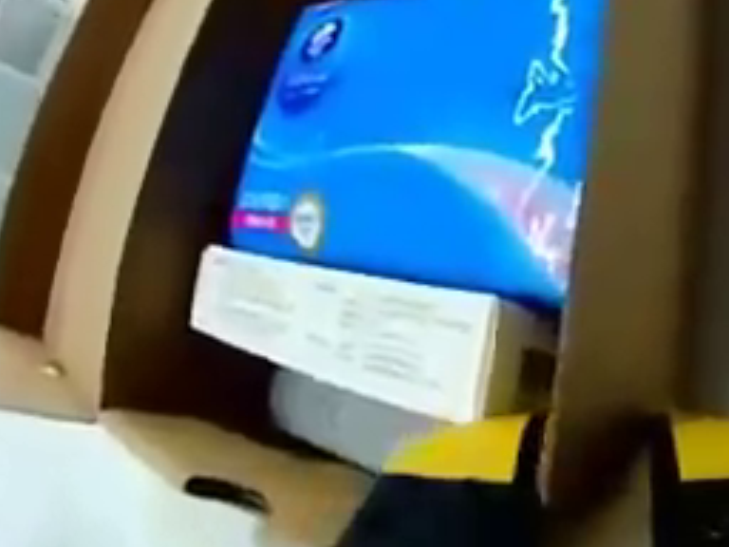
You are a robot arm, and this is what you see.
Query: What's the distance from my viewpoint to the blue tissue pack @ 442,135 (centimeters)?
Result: 14.1 centimeters
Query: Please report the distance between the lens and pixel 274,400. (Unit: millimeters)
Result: 222 millimeters
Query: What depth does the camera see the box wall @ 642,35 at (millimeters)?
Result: 105 millimeters
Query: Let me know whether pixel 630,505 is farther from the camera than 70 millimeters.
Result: yes
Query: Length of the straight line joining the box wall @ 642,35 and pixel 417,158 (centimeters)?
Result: 6.2 centimeters
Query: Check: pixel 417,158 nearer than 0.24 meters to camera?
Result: yes
